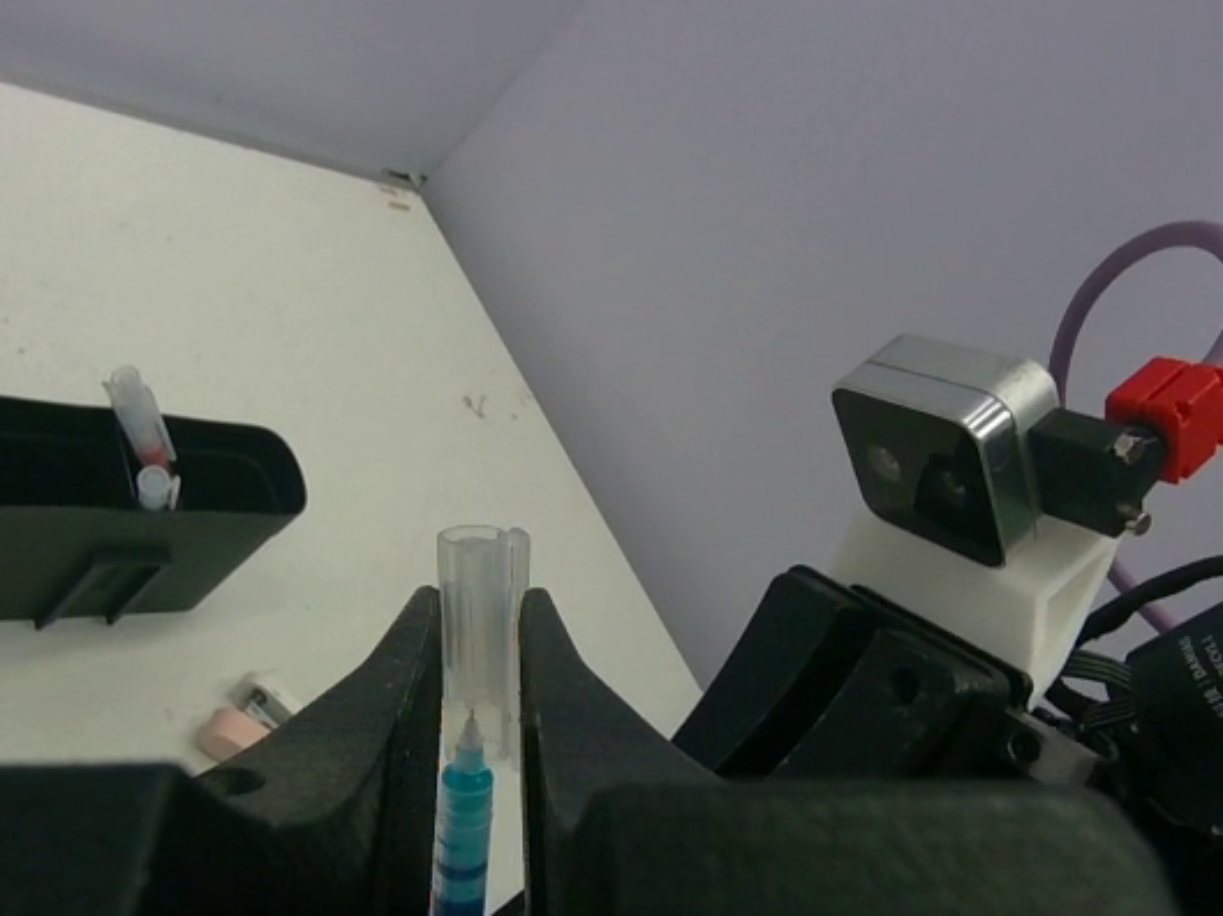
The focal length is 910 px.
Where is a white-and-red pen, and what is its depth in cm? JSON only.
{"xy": [142, 426], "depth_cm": 36.1}
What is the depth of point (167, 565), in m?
0.40
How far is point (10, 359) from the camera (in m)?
0.47
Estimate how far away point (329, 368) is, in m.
0.66
